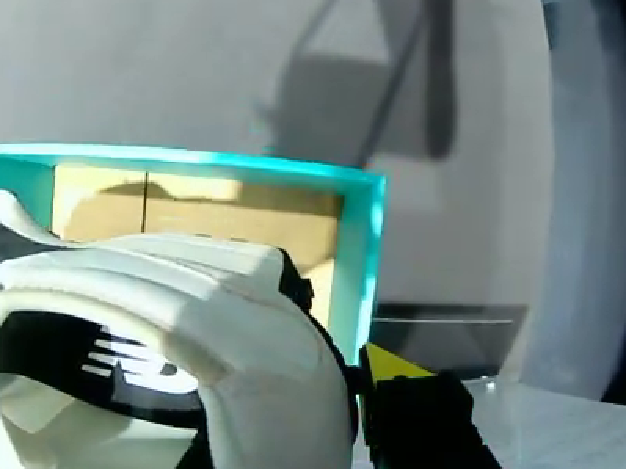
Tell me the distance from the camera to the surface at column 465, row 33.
32.9 cm
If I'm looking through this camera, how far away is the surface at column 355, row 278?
23.5 cm
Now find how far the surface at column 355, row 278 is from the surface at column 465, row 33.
33.7 cm
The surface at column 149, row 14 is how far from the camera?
30.6 cm
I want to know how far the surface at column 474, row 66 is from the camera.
33.4 cm
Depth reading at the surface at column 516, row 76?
33.9 cm
